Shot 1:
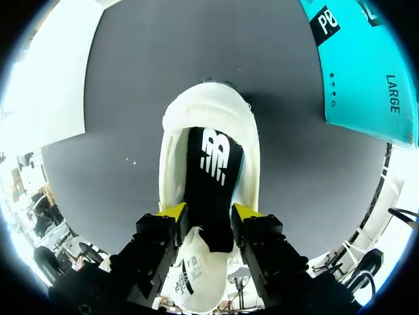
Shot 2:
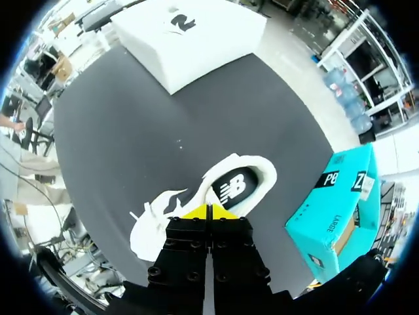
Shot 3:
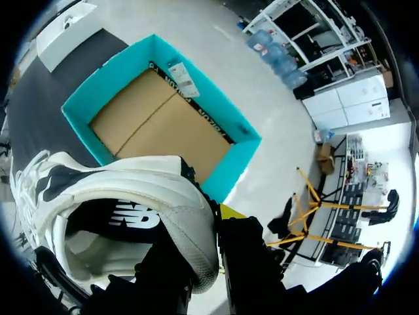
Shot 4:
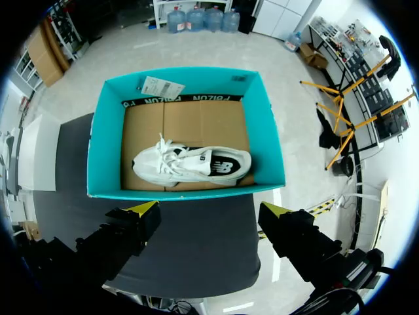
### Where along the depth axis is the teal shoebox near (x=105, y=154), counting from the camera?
27.3 centimeters

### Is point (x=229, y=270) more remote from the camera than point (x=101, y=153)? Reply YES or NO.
YES

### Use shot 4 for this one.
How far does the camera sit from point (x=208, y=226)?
35.4 centimeters

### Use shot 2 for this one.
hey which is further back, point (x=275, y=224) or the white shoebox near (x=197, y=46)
point (x=275, y=224)

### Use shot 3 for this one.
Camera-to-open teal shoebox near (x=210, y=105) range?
36.3 centimeters

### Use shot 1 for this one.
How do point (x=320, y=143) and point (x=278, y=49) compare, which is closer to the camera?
point (x=278, y=49)

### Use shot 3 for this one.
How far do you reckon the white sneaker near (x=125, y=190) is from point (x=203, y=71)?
158.4 centimeters

